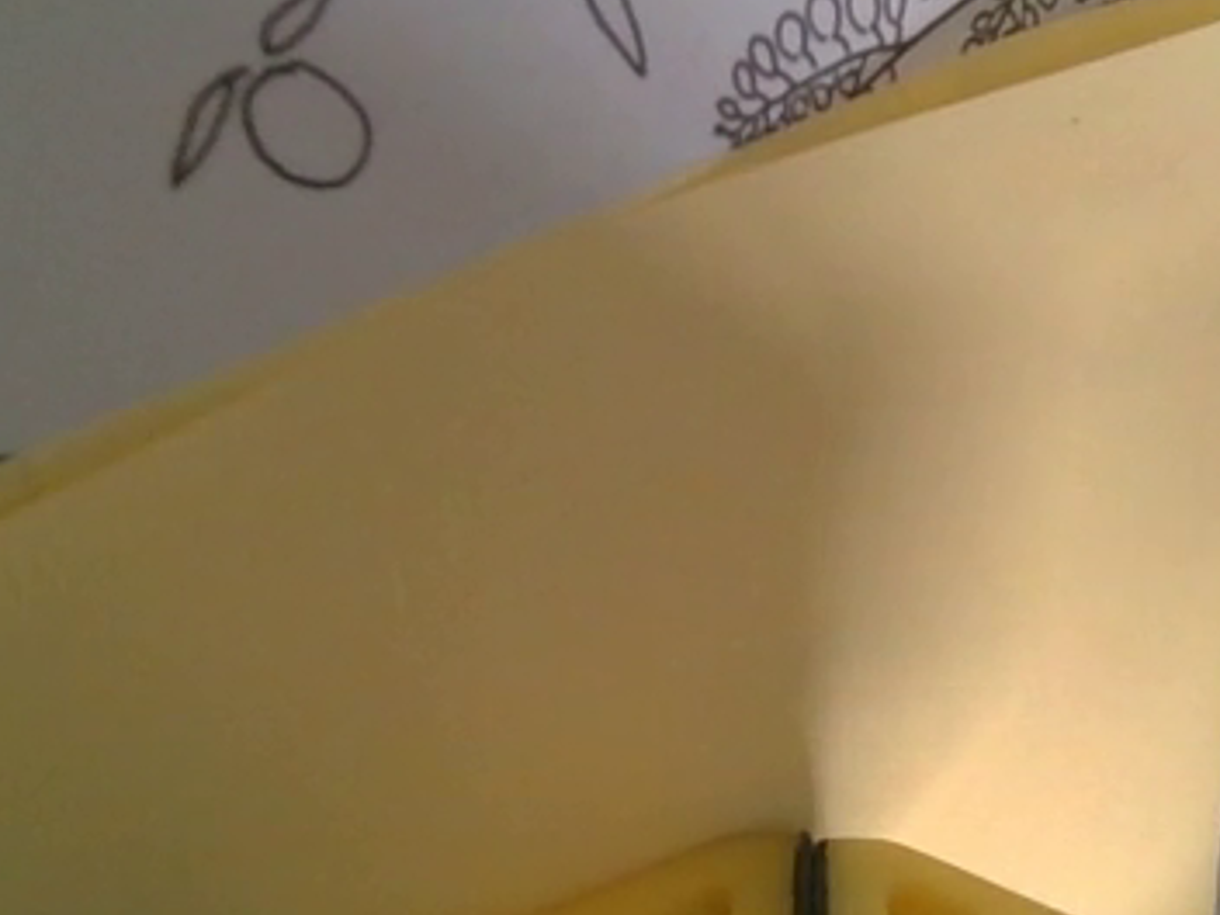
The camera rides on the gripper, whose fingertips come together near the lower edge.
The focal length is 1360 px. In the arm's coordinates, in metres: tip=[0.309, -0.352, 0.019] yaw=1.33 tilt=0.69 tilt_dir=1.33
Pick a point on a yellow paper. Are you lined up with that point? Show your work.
Yellow paper: pixel (805, 493)
Where the gripper would land if lowered vertically: (789, 889)
Offset right in the picture ~ 0.001 m
Offset up in the picture ~ 0.032 m
Picture right, in the arm's axes = (cos(yaw), sin(yaw)) = (cos(1.33), sin(1.33)) = (0.238, 0.971)
Picture up, in the arm's axes = (-sin(yaw), cos(yaw)) = (-0.971, 0.238)
Move = offset right * picture right + offset up * picture up = 0.001 * (0.238, 0.971) + 0.032 * (-0.971, 0.238) = (-0.031, 0.009) m
Target = tip + move = (0.309, -0.352) + (-0.031, 0.009) = (0.278, -0.343) m
Length of the move = sqrt((-0.031)**2 + 0.009**2) = 0.032 m
Lined up (within 0.02 m)? 0.032 >= 0.02, so no
